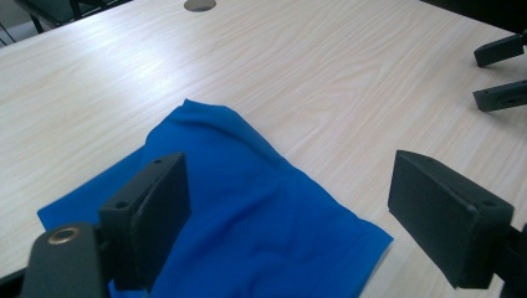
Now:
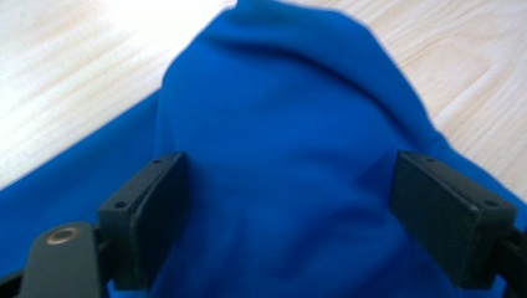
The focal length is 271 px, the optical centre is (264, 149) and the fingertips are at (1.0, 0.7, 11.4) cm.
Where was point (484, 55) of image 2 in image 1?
[317, 118]
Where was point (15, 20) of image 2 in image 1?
[61, 115]
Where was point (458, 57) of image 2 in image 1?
[304, 120]
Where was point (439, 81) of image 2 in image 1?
[293, 132]
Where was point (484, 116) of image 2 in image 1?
[313, 148]
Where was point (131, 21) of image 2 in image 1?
[127, 112]
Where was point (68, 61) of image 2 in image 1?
[92, 135]
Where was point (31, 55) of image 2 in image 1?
[71, 132]
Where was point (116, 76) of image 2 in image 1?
[116, 143]
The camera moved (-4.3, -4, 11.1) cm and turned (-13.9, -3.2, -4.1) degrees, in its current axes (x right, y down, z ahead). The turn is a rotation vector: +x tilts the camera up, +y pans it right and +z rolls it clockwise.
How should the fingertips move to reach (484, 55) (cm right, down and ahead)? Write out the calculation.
In image 1: (317, 118)
Lens distortion: small
Without the rotation = (317, 118) rotated by (13.9, 3.2, 4.1) degrees = (341, 52)
Parallax in x = 341 - 484 = -143 px
Pixels from centre = 341 - 264 = 77 px
Depth = (focal length × move right - pixels from centre × move ahead) / parallax = (271 × (-4.3) - 77 × 11.1) / (-143) = (-1165.3 - 854.7) / (-143) = -2020 / (-143) = 14.1 cm
Right of the camera ≈ 11.6 cm
Down from the camera ≈ -5.0 cm
Offset = (right, down, depth) - fingertips = (11.6, -5.0, 14.1) - (1.0, 0.7, 11.4) = (10.6, -5.7, 2.7) cm
Between the fingers? no
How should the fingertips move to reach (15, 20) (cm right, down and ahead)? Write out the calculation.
In image 1: (61, 115)
Lens distortion: small
Without the rotation = (61, 115) rotated by (13.9, 3.2, 4.1) degrees = (76, 33)
Parallax in x = 76 - 15 = 61 px
Pixels from centre = 76 - 264 = -188 px
Depth = (focal length × move right - pixels from centre × move ahead) / parallax = (271 × (-4.3) - (-188) × 11.1) / 61 = (-1165.3 - (-2086.8)) / 61 = 921.5 / 61 = 15.1 cm
Right of the camera = (x - centre x) × depth / focal length = (15 - 264) × 15.1 / 271 = -13.9 cm
Down from the camera = (y - centre y) × depth / focal length = (20 - 149) × 15.1 / 271 = -7.2 cm
Offset = (right, down, depth) - fingertips = (-13.9, -7.2, 15.1) - (1.0, 0.7, 11.4) = (-14.9, -7.9, 3.7) cm
Between the fingers? no
